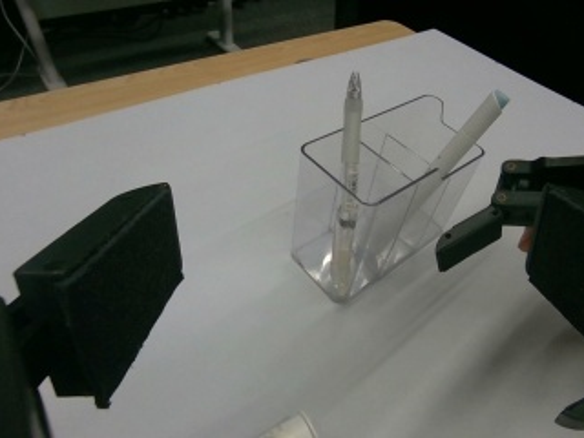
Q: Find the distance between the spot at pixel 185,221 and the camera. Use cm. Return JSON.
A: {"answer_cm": 33}
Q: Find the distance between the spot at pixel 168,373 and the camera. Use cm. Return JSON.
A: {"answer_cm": 25}
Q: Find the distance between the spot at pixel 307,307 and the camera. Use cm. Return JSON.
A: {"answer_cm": 28}
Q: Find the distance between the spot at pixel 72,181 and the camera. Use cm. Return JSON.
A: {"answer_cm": 35}
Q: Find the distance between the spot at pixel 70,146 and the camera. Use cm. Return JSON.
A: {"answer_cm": 38}
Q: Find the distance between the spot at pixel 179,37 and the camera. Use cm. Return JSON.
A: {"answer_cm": 202}
